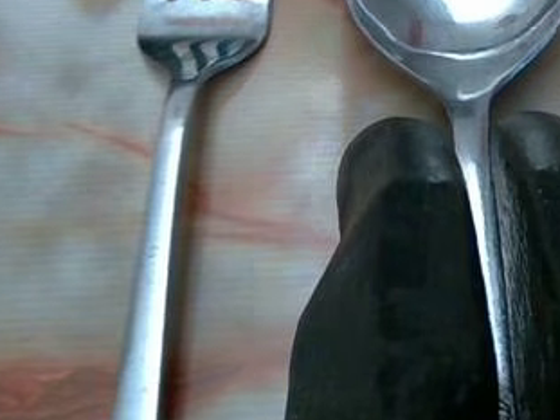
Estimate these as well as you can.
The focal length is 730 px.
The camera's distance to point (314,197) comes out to 0.11 metres.
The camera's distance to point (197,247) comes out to 0.11 metres.
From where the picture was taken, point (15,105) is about 0.13 metres away.
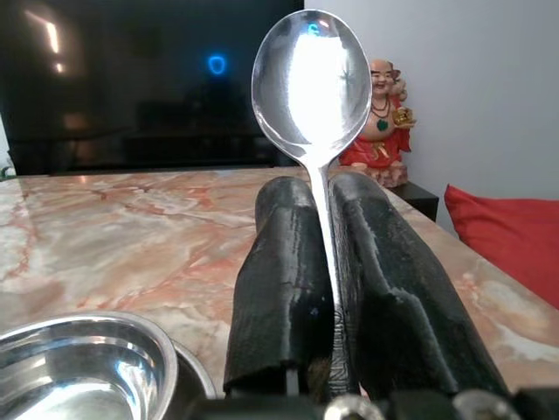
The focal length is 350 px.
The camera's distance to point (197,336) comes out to 0.30 metres.
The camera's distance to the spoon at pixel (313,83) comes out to 0.12 metres.
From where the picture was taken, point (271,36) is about 0.11 metres away.
